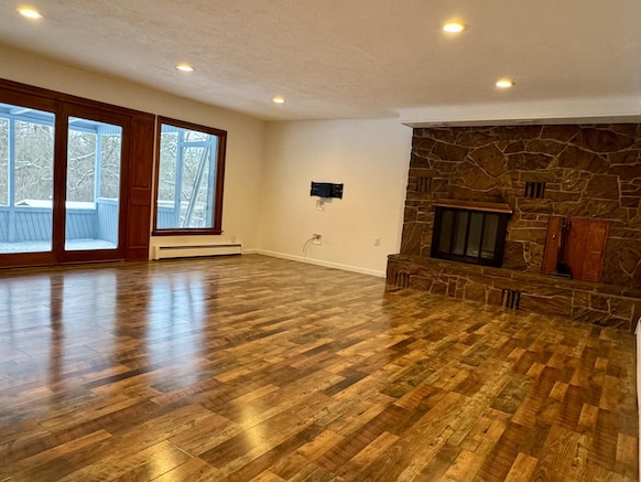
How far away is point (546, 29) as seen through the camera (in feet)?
9.90

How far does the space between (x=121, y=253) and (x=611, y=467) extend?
5.84 metres

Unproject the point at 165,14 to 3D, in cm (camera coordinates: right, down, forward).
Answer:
(-117, -170, 334)

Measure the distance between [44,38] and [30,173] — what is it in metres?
1.62

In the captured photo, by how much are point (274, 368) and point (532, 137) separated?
14.7 feet

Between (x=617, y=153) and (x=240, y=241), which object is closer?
(x=617, y=153)

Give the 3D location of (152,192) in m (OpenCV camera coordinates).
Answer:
(-2.41, -0.69, 6.32)

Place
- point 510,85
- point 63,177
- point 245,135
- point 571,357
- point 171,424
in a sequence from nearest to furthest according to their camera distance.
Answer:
point 171,424 < point 571,357 < point 510,85 < point 63,177 < point 245,135

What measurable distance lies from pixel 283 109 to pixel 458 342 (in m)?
4.47

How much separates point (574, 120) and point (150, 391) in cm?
506

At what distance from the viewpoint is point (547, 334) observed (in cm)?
410

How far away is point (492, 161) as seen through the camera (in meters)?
5.72

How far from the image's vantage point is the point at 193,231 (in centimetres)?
698

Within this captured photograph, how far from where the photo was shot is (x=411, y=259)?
594 centimetres

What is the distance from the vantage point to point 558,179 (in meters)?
5.32

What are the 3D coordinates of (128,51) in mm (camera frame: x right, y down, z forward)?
(-1881, -1851, 4330)

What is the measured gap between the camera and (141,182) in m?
6.14

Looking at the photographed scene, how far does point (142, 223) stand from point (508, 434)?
216 inches

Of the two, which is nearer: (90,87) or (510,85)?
(510,85)

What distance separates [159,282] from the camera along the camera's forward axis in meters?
4.93

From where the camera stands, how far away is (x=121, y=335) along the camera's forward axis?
3.09 m

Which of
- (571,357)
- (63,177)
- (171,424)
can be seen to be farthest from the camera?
(63,177)
